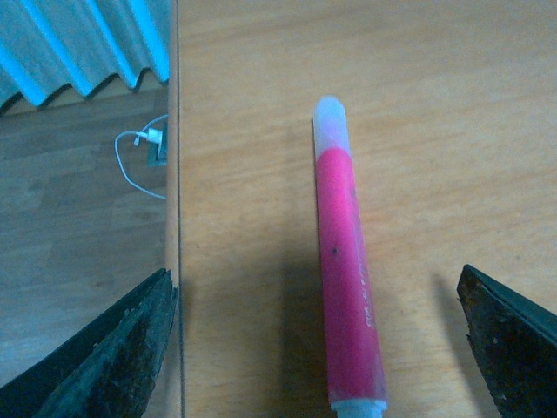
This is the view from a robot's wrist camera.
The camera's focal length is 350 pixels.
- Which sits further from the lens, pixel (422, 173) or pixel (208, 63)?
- Checking pixel (208, 63) against pixel (422, 173), the farther from the camera turns out to be pixel (208, 63).
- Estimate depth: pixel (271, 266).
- Relative to the camera, pixel (271, 266) sits at a depth of 13.2 centimeters.
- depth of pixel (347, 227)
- Along the camera's viewing axis, pixel (347, 227) is 12.3 centimeters out.
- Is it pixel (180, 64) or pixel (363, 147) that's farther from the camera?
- Ranking pixel (180, 64) and pixel (363, 147) by depth, the farther comes out as pixel (180, 64).
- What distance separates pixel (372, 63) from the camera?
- The z-distance from the camera to pixel (372, 63) is 21.1 centimeters.
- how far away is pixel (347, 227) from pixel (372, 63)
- The direct distance between pixel (372, 63) and pixel (347, 227) works out to 13.5 centimeters.
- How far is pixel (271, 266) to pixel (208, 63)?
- distance from pixel (271, 266) to pixel (208, 63) is roughly 16.1 centimeters
